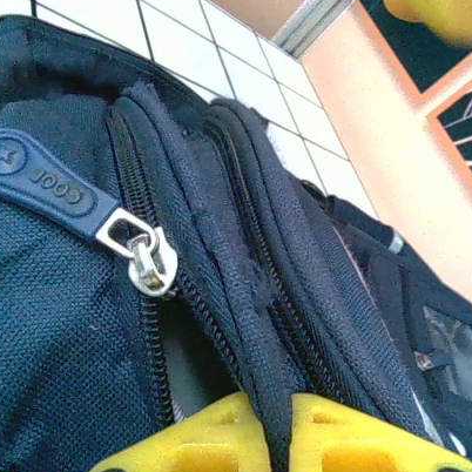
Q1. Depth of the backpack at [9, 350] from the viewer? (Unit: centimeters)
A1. 8.3 centimeters

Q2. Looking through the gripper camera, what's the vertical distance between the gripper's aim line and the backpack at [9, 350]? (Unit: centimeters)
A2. 1.9 centimeters up

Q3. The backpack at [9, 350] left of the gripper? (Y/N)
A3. Y

